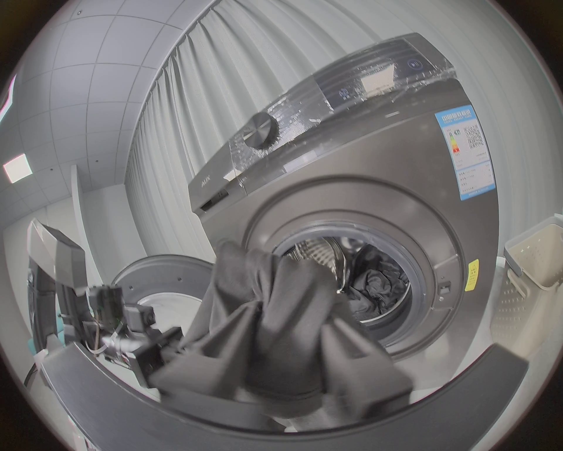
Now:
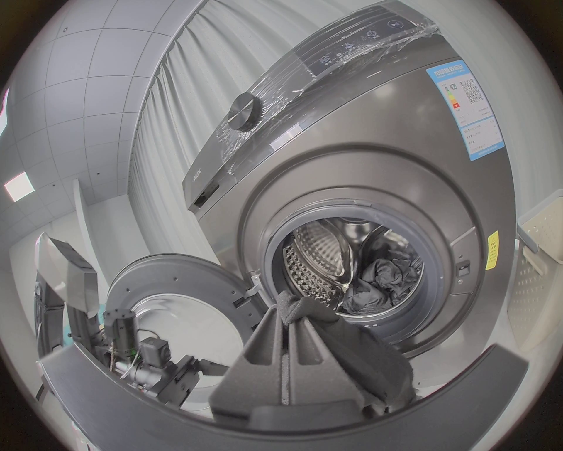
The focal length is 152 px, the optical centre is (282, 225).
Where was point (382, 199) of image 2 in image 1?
[378, 225]
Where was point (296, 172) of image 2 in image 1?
[304, 193]
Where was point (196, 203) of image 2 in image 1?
[202, 208]
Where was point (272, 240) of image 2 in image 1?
[276, 250]
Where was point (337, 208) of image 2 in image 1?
[339, 229]
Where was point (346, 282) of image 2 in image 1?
[338, 288]
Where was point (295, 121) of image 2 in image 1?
[310, 148]
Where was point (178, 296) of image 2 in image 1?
[182, 296]
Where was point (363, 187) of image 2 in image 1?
[363, 213]
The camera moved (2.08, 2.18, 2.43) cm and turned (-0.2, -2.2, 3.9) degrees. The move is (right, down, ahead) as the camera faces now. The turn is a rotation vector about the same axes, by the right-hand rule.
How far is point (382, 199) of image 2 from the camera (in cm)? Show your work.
Same point in image 1: (378, 225)
Lens distortion: too large to triangulate
Estimated depth ≈ 16.6 cm
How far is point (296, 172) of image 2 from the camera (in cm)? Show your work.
Same point in image 1: (304, 193)
Lens distortion: small
With the camera's turn undone = (304, 193) rotated by (0.2, 2.2, -3.9) degrees = (308, 191)
Disparity in y = 191 - 172 = 19 px
Pixels from centre = 191 - 225 = -34 px
Depth = (focal length * move down - pixels from centre * move ahead) / disparity = (152 * 2.18 - (-34) * 2.43) / 19 = (331.36 - (-82.62)) / 19 = 413.98 / 19 = 21.8 cm
